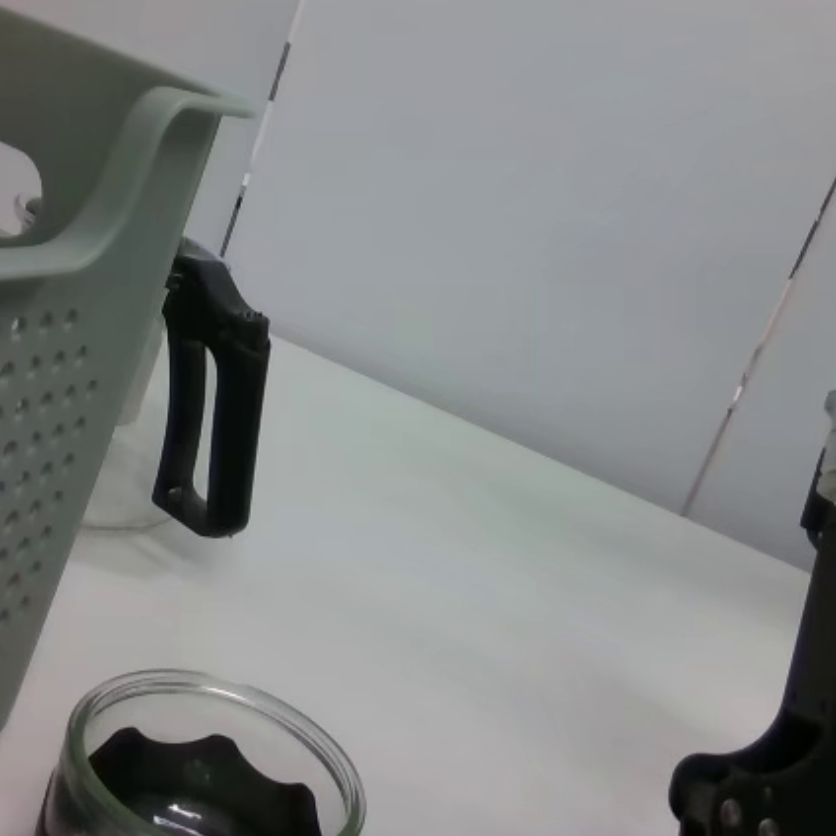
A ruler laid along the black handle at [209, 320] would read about 4.3 inches.
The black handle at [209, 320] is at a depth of 18.4 inches.
